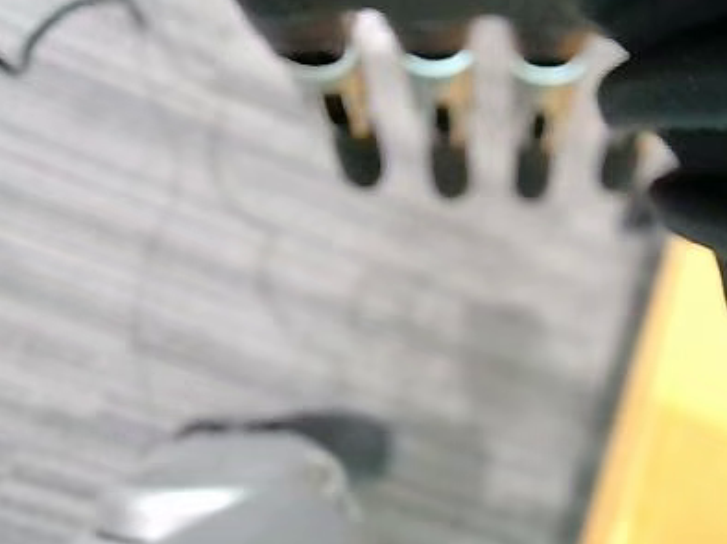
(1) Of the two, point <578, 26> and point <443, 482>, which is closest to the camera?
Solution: point <578, 26>
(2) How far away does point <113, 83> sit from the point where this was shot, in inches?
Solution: 23.6
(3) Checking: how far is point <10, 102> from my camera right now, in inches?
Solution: 23.1
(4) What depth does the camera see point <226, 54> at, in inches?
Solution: 24.4
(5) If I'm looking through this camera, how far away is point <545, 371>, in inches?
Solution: 22.5
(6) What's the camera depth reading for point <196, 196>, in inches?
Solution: 22.9
